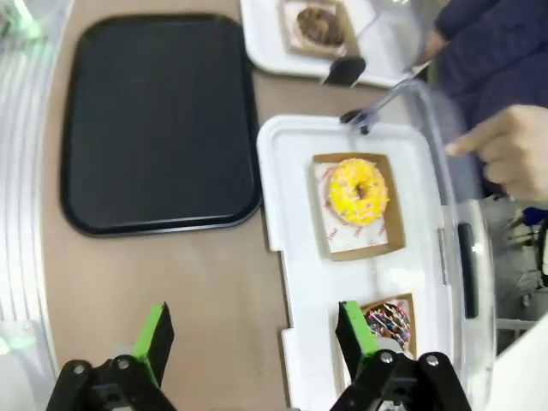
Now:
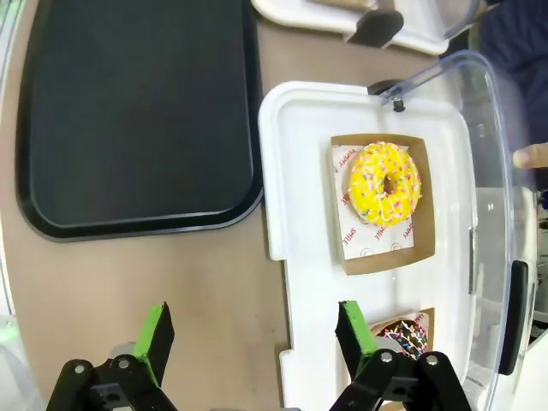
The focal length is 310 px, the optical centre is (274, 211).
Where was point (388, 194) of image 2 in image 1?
[361, 198]
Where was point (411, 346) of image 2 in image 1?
[394, 325]
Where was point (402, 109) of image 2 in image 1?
[367, 132]
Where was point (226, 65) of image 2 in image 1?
[230, 103]
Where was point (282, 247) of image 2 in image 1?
[280, 241]
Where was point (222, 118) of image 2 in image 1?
[228, 143]
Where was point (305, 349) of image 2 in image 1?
[302, 330]
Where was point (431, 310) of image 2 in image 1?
[409, 295]
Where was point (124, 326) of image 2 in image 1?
[148, 311]
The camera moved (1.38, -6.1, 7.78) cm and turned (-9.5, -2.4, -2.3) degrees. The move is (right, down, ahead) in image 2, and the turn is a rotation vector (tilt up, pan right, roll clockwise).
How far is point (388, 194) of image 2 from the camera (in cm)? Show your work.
In image 1: (361, 198)
Lens distortion: small
Without the rotation = (361, 198) rotated by (9.5, 2.4, 2.3) degrees = (379, 149)
Disparity in y = 149 - 194 = -45 px
Pixels from centre = 149 - 211 = -62 px
Depth = (focal length * move down - pixels from centre * move ahead) / disparity = (310 * (-6.1) - (-62) * 7.78) / (-45) = (-1891 - (-482.36)) / (-45) = -1408.64 / (-45) = 31.3 cm
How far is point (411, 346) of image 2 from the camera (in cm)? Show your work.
In image 1: (394, 325)
Lens distortion: too large to triangulate
Depth by eye: about 31.8 cm
